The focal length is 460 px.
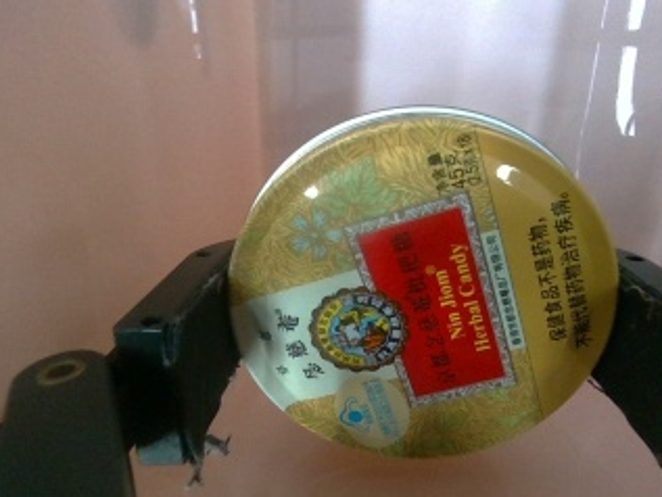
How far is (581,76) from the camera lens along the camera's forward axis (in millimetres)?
134

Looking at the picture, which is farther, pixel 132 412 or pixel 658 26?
pixel 658 26

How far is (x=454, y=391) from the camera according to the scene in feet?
0.270

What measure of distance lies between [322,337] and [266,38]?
0.345ft

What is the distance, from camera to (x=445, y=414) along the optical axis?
0.084 m

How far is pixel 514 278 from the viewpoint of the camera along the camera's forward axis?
0.243 feet

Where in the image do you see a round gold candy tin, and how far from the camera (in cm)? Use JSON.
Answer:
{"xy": [422, 282], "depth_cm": 7.6}

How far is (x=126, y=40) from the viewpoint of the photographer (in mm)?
152

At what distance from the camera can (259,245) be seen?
78 mm

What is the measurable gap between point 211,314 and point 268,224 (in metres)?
0.018

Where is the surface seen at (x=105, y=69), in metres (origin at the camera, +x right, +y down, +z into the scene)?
(-0.075, -0.060, 0.157)

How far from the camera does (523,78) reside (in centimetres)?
13.7

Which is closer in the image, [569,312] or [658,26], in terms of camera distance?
[569,312]

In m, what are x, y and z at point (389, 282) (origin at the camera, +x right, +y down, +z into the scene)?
(0.010, 0.006, 0.077)

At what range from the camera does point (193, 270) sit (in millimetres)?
83

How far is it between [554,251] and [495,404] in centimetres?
3.1

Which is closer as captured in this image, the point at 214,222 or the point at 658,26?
the point at 658,26

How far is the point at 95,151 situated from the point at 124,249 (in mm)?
38
